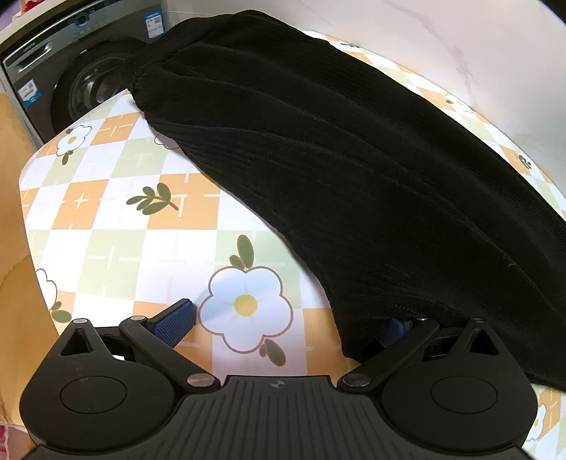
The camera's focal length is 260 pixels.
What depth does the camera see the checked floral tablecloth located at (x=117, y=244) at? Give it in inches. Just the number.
7.1
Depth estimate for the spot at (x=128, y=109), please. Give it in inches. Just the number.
10.9
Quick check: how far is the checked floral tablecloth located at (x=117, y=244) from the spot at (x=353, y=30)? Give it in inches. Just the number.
23.8
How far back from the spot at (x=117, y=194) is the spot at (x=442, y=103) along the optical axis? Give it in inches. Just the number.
5.9
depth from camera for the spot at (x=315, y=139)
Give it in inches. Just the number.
7.2
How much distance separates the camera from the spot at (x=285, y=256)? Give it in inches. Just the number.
7.3
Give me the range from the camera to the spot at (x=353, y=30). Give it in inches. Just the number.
17.1
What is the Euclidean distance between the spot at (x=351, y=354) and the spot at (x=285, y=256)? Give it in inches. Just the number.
3.2
